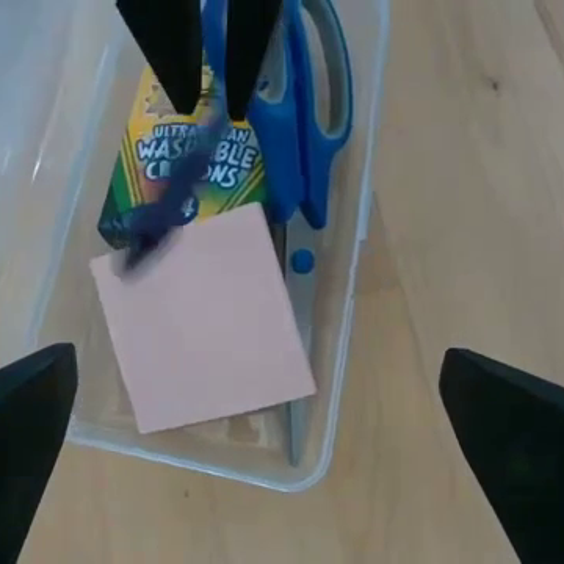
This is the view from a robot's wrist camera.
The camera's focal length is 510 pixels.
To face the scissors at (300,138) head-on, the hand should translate 2.3 cm right and 4.2 cm up.
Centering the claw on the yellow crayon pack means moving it 3.2 cm left and 4.1 cm up.
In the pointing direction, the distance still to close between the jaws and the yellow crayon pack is 12.8 cm.
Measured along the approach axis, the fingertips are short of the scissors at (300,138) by 10.5 cm.
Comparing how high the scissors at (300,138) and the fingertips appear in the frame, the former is higher.
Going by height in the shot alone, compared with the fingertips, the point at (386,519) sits lower.
